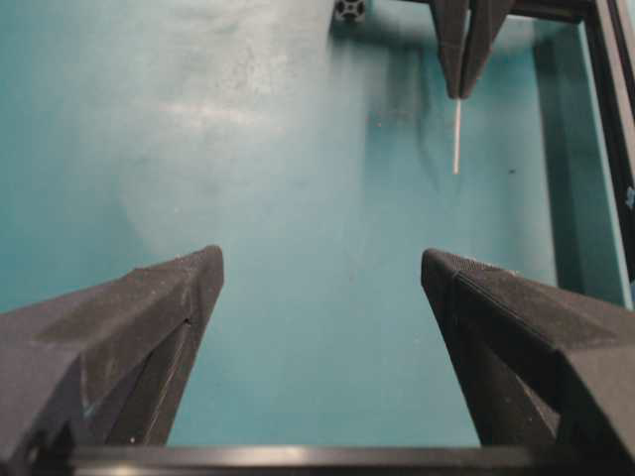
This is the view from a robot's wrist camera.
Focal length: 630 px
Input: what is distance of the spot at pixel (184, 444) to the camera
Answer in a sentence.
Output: The distance between the lens and the spot at pixel (184, 444) is 25.9 centimeters.
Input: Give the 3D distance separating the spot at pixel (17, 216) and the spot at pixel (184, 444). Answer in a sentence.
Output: Going straight from the spot at pixel (17, 216) to the spot at pixel (184, 444) covers 14.8 centimeters.
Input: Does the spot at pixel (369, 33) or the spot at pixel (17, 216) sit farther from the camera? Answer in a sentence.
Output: Depth comparison of the spot at pixel (369, 33) and the spot at pixel (17, 216): the farther is the spot at pixel (369, 33).
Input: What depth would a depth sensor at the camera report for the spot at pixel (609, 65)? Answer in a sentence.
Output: In this image, the depth of the spot at pixel (609, 65) is roughly 35.5 centimeters.
